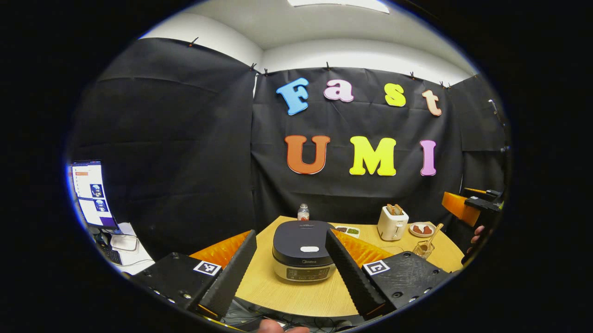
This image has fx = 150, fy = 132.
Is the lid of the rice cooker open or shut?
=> Shut
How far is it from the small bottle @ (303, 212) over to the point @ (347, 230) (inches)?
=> roughly 11.1 in
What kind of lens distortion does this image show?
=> Fisheye, with dark rounded edges
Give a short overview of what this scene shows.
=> A gripper with orange-lined fingers reaches over a wooden table holding a dark rice cooker, a white toaster and some food items. Behind it, black cloth covers the walls, with colourful letters spelling "Fast UMI". A lit screen is visible at the left.
